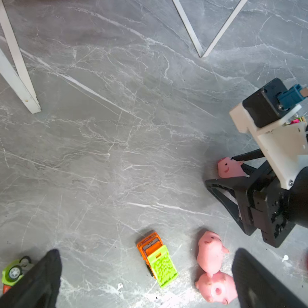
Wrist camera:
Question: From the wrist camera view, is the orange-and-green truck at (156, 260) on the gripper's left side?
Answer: No.

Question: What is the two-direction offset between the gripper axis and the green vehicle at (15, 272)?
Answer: Shift 5.1 inches to the left and 3.9 inches down.

